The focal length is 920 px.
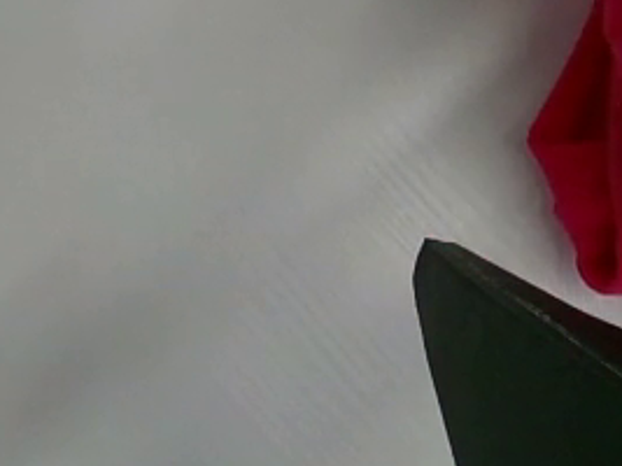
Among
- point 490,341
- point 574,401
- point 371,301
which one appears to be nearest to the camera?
point 574,401

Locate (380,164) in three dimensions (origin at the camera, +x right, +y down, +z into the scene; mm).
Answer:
(22, -23, 309)

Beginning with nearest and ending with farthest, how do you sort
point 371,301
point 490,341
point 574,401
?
point 574,401
point 490,341
point 371,301

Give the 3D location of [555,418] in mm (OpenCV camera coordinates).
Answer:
(26, 20, 108)

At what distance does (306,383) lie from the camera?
30.8 centimetres

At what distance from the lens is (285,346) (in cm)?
30.9

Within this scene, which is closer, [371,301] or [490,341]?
[490,341]

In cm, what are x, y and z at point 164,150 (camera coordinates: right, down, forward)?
(-5.1, -2.8, 31.2)

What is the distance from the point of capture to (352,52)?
310 millimetres

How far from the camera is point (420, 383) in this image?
0.307 m

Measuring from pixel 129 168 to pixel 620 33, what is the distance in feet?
0.521

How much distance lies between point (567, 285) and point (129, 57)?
16.3 cm

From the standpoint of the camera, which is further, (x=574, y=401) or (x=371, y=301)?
(x=371, y=301)

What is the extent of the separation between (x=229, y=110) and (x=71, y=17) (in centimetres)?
6.7

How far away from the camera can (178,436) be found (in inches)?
12.17

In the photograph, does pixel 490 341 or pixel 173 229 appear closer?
pixel 490 341

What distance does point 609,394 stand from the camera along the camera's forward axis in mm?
95

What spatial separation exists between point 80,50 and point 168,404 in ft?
0.416

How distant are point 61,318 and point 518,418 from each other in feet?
0.734

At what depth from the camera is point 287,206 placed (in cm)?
31.0

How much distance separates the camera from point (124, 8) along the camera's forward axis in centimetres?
31.4

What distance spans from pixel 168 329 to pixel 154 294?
1.3cm

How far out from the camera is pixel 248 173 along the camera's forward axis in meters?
0.311
